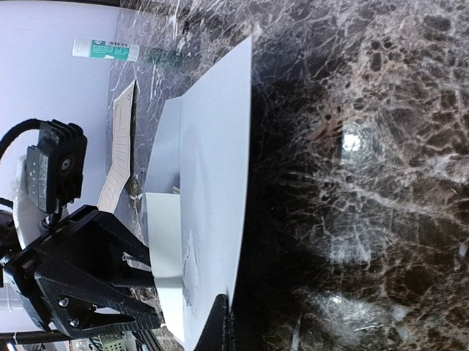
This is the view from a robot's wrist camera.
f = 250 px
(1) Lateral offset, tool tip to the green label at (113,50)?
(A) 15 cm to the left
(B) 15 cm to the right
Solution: A
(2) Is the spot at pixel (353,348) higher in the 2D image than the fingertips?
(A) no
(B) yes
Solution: A
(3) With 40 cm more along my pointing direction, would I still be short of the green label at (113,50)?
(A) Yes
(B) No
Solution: B
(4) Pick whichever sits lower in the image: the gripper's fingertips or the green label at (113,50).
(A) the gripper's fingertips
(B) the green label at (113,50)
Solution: A
